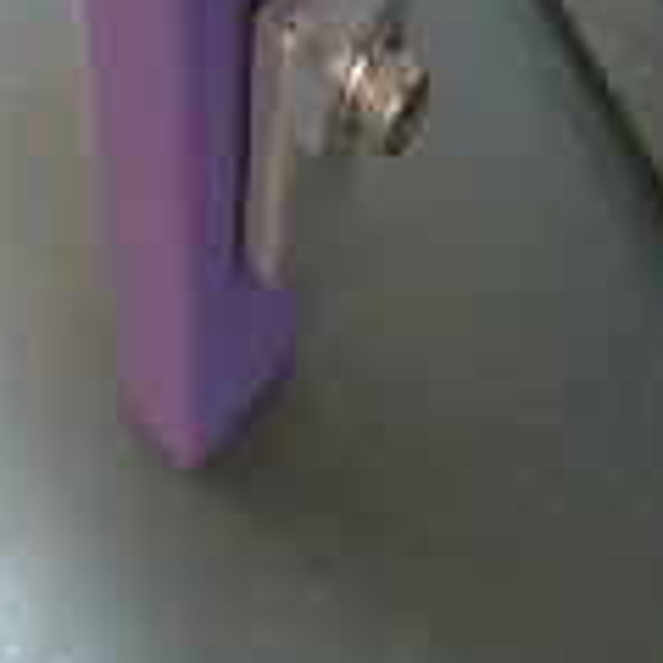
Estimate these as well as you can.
Operator: Please tell me the depth of the spot at (x=381, y=75) as seen from the camera. Give it in cm. Format: JSON
Robot: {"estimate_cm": 11.6}
Operator: Work out which of the spot at (x=470, y=192) and the spot at (x=103, y=442) is closer to the camera. Format: JSON
Robot: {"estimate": "spot at (x=103, y=442)"}
Operator: How far off is the spot at (x=598, y=632) from whoever took this picture? Give it in cm. Format: JSON
Robot: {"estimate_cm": 17.2}
Operator: How far does the spot at (x=186, y=208) lie from the point of view of this shot? Give it in cm. Format: JSON
Robot: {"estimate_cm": 13.1}
Operator: closer to camera: the spot at (x=520, y=220) or the spot at (x=220, y=242)? Format: JSON
Robot: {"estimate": "spot at (x=220, y=242)"}
Operator: How far is it from the spot at (x=470, y=192) over to the spot at (x=103, y=442)? Give it in cm. Format: JSON
Robot: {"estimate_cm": 9.8}
